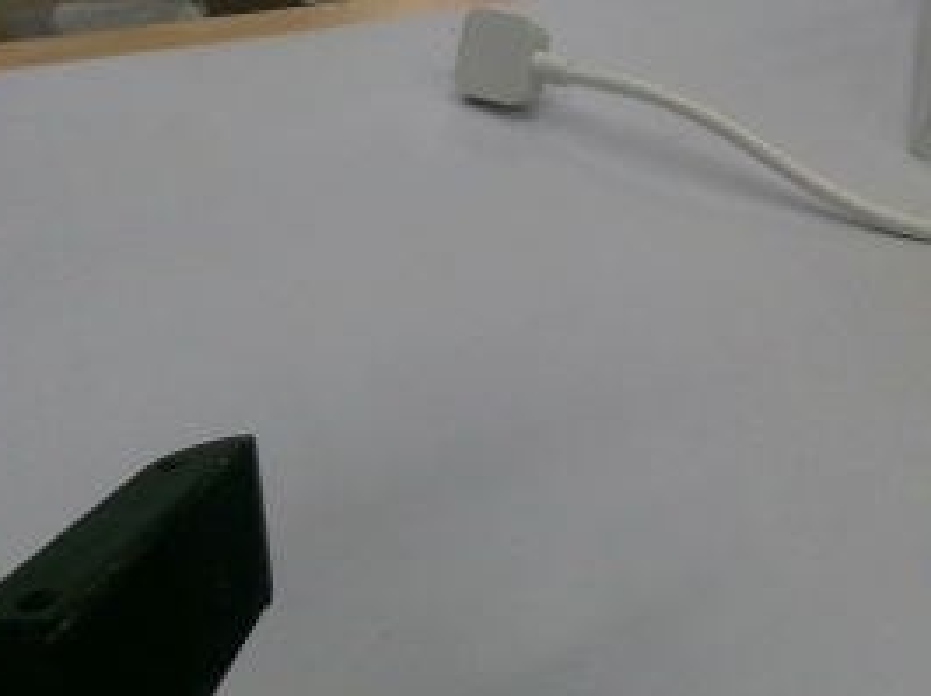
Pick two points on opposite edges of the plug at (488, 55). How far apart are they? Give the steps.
Actual size ≈ 3.1 cm
Edges: (461, 50), (530, 64)
Size in pixels = √((530 - 461)² + (64 - 50)²) = 70 px
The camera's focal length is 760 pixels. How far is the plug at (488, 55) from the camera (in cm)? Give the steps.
Distance from the camera = focal length × actual size / size in pixels = 760 × 3.1 / 70 = 33.7 cm
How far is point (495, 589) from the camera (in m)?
0.172
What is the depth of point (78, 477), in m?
0.187
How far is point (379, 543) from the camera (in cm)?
17.9
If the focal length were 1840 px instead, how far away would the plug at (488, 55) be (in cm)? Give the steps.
Distance from the camera = focal length × actual size / size in pixels = 1840 × 3.1 / 70 = 81.5 cm
